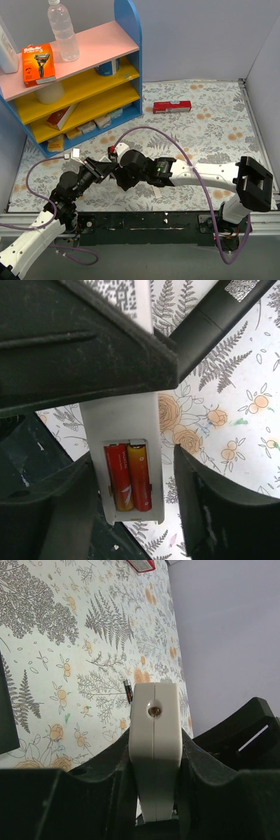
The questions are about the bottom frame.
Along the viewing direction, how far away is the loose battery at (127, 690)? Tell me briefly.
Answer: About 39.9 centimetres from the camera.
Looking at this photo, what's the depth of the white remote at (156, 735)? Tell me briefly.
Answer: 8.1 centimetres.
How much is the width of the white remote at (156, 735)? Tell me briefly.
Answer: That'd be about 1.9 centimetres.
